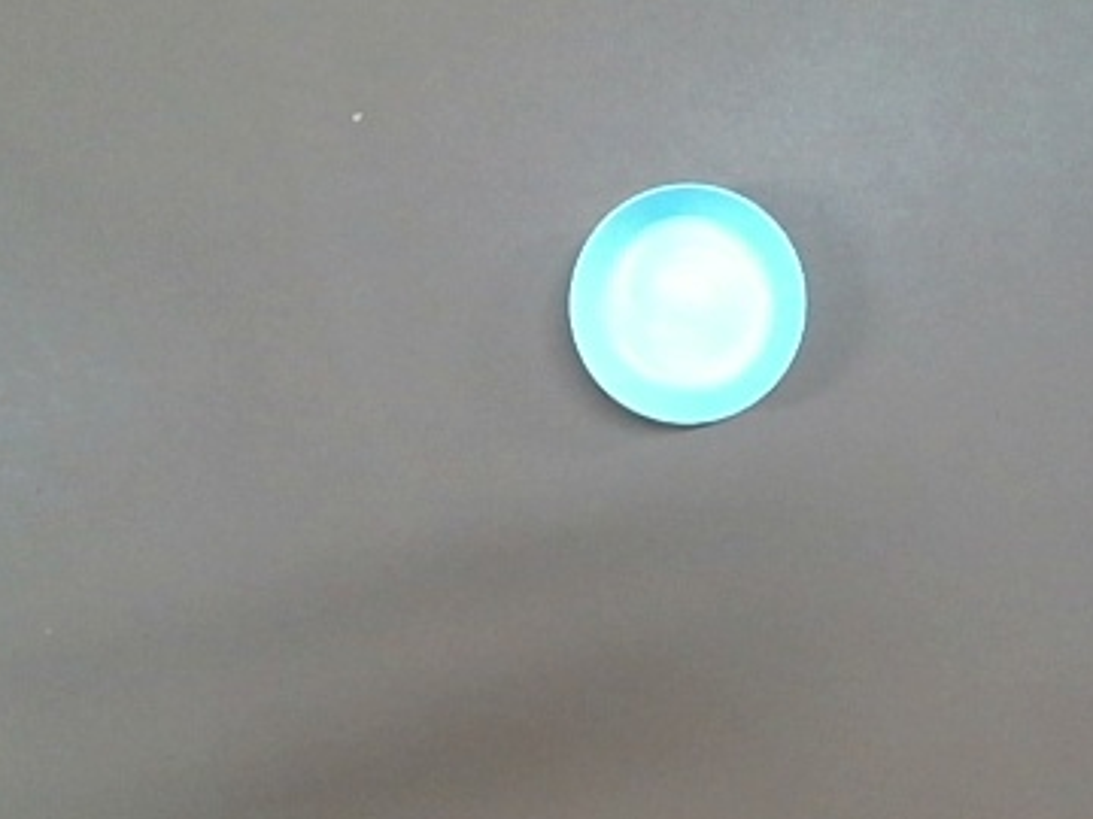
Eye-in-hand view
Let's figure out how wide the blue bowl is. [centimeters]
12.1
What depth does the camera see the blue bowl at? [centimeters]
62.6
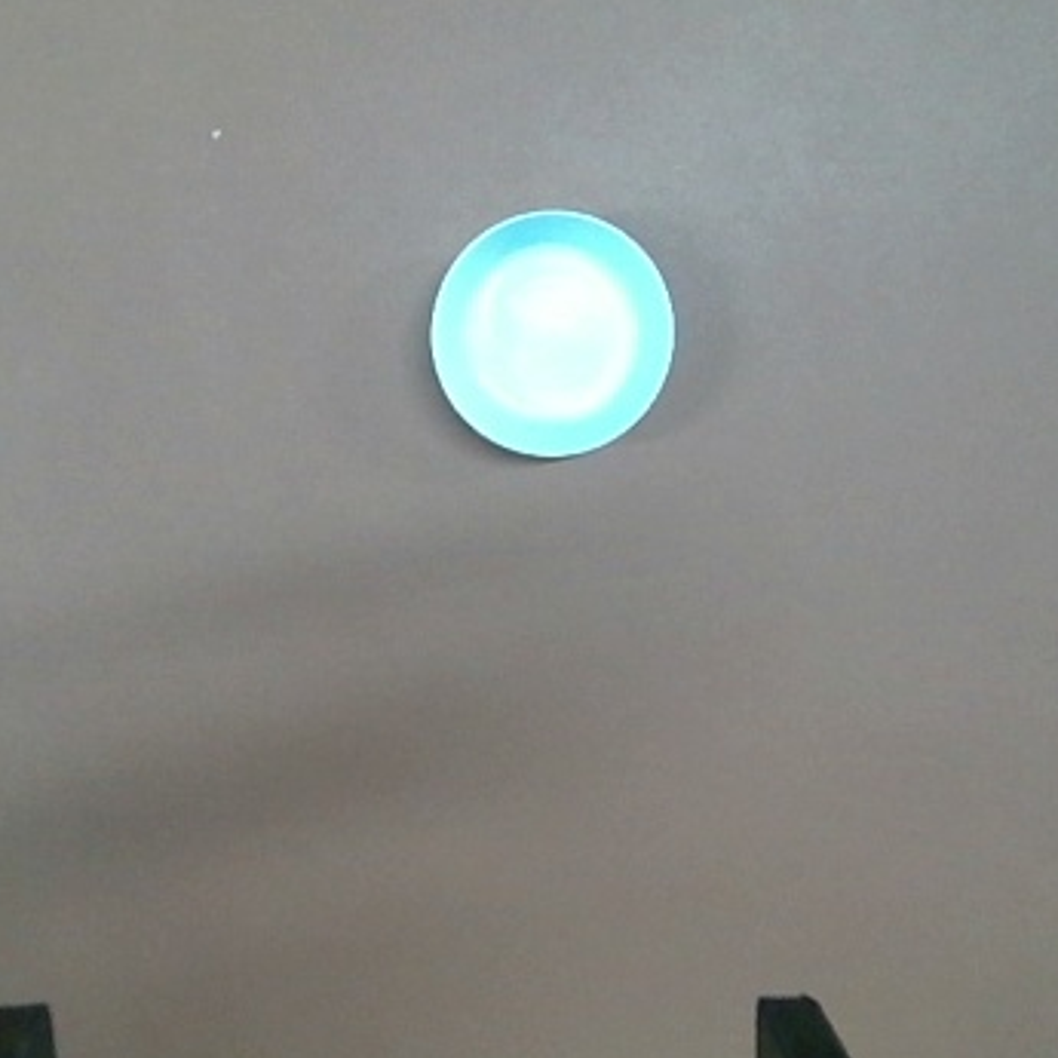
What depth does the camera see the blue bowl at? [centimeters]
61.8
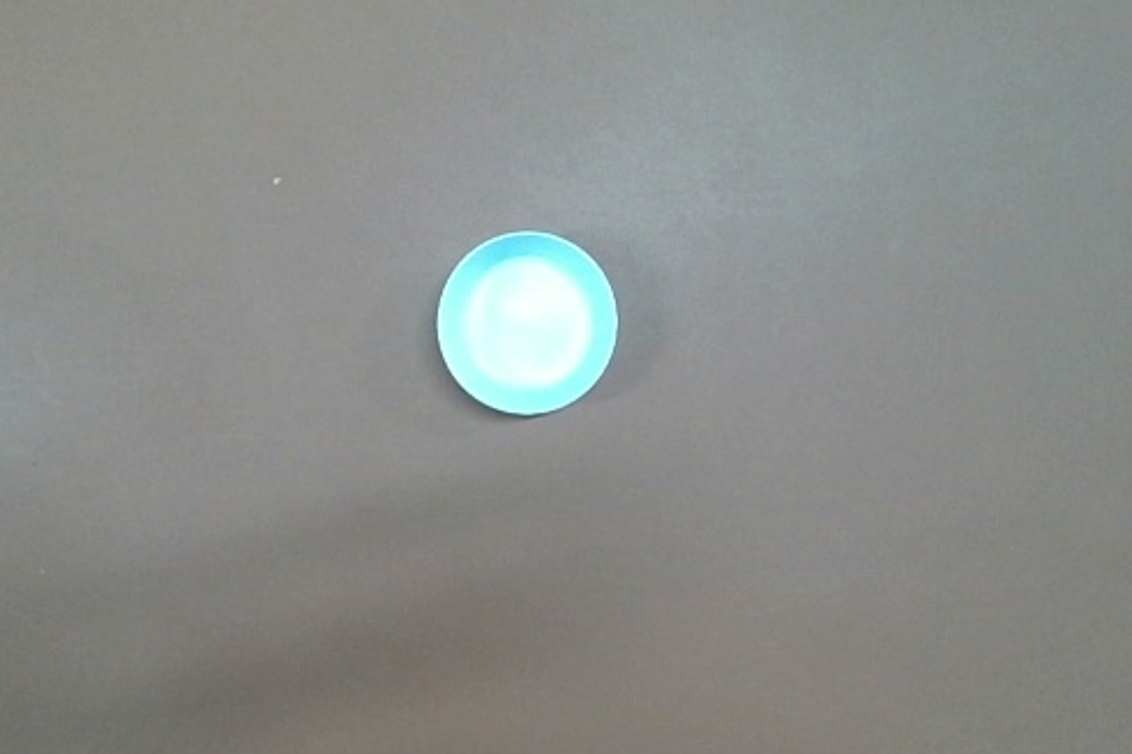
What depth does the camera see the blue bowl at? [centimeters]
62.6
